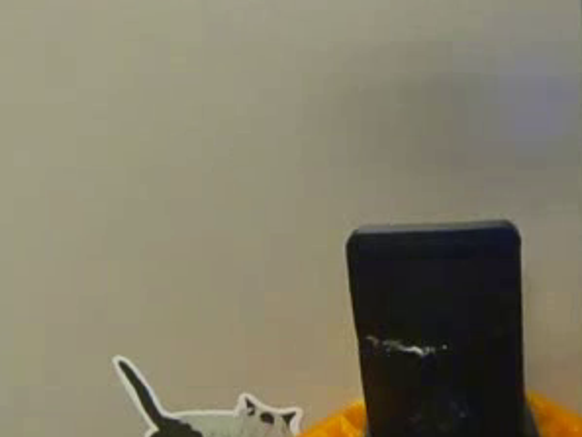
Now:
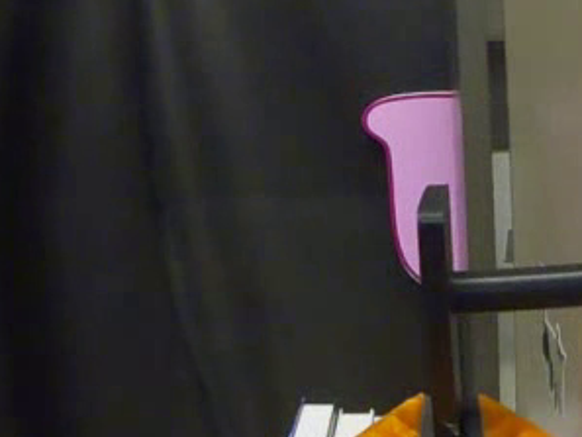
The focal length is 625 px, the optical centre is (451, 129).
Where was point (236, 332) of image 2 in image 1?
hidden
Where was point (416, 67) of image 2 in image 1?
hidden
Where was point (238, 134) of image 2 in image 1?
hidden
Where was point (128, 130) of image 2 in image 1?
out of view
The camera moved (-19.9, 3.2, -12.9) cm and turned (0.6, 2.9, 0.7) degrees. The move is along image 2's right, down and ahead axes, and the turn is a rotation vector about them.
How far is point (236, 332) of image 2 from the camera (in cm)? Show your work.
Same point in image 1: hidden, so can't triangulate
Estimated depth ≈ 71.8 cm
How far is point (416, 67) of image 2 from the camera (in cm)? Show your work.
Same point in image 1: hidden, so can't triangulate
Estimated depth ≈ 67.0 cm
